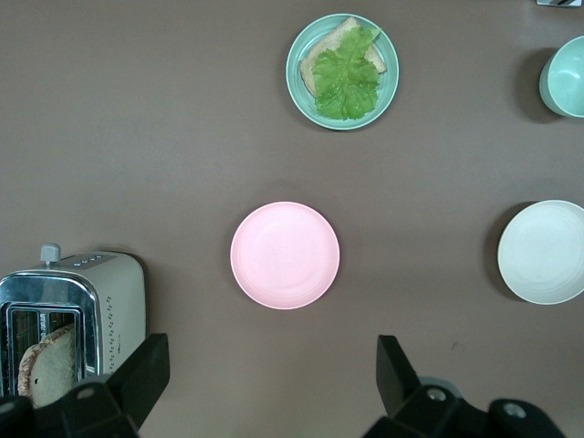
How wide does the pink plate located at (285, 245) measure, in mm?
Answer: Probably around 197 millimetres.
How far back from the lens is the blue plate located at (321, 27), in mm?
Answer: I'd say 622 millimetres.
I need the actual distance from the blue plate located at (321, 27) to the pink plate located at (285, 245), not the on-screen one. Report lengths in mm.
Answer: Somewhere around 395 millimetres.
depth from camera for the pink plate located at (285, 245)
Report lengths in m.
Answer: Somewhere near 0.661 metres.
